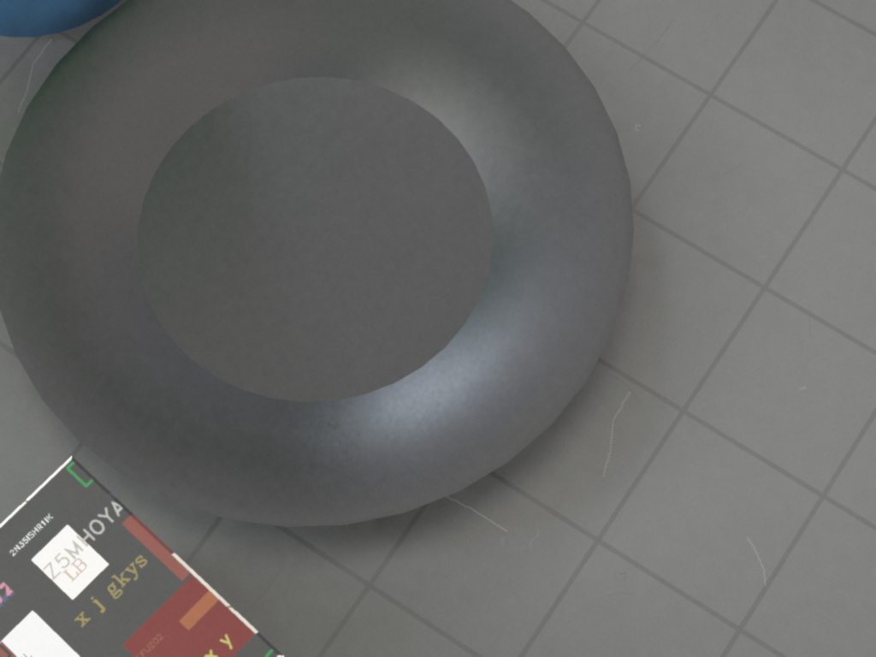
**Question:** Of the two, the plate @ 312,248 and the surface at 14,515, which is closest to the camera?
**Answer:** The surface at 14,515, I think.

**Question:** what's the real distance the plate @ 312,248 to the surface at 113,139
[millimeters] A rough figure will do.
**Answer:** Around 63 millimeters, point to point.

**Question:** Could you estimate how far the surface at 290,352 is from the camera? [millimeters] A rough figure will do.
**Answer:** Approximately 545 millimeters.

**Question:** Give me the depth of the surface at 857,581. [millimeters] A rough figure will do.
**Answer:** It's about 524 millimeters away.

